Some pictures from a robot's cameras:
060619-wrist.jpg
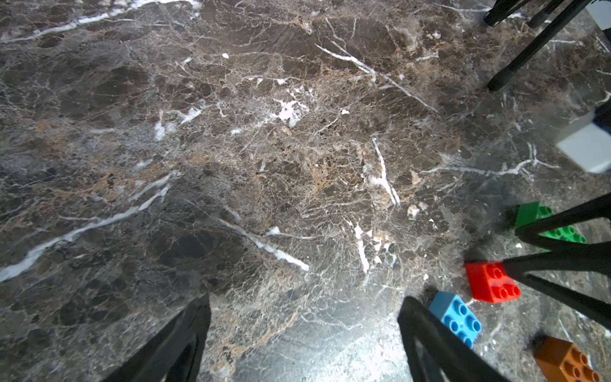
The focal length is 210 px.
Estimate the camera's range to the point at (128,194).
16.7 cm

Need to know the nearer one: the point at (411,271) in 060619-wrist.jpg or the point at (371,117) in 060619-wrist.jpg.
the point at (411,271) in 060619-wrist.jpg

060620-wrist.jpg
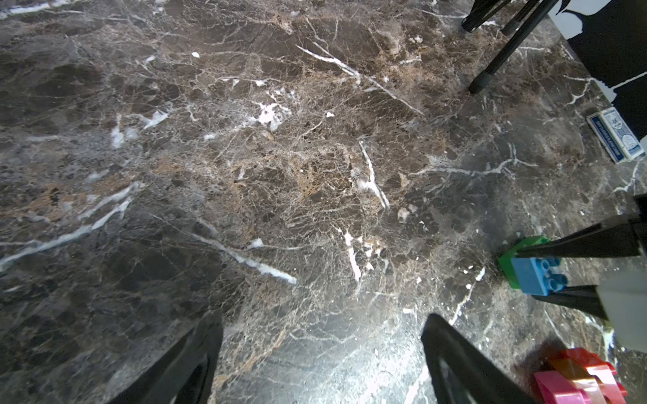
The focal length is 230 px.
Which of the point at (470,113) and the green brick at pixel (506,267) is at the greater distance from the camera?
the point at (470,113)

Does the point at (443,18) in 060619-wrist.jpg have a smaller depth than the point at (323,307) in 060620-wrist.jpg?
no

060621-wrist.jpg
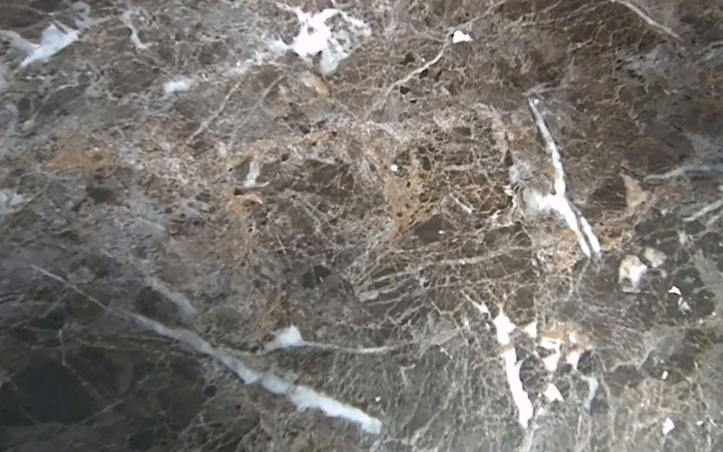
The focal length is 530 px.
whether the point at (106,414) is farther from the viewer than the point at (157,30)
no

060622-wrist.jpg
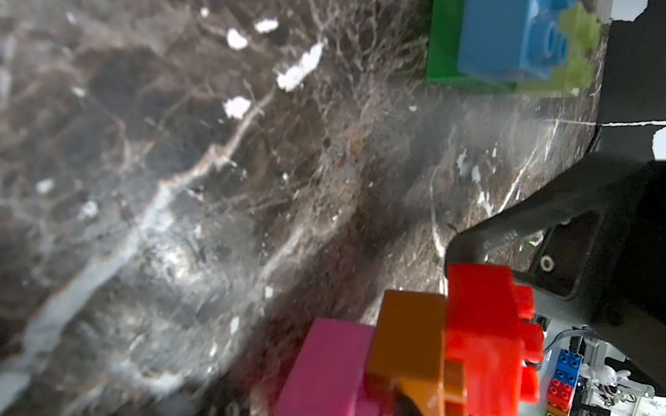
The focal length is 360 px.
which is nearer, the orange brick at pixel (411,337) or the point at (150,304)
the point at (150,304)

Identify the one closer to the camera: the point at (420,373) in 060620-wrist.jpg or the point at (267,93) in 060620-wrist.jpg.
the point at (420,373) in 060620-wrist.jpg

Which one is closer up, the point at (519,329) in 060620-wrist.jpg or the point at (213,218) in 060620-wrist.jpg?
the point at (213,218) in 060620-wrist.jpg

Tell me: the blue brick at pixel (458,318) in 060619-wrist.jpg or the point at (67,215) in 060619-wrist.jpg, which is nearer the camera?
the point at (67,215) in 060619-wrist.jpg

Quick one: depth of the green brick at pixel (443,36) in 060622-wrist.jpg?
13.6 cm

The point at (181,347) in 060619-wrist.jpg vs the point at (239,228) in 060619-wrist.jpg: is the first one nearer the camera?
yes

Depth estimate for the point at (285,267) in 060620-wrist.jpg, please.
17.9 cm

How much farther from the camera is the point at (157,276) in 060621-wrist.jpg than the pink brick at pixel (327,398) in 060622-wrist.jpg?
9.0 cm

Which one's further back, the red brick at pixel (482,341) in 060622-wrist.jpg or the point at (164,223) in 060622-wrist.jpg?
the red brick at pixel (482,341) in 060622-wrist.jpg

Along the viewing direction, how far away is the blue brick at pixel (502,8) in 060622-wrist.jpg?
10.7 cm

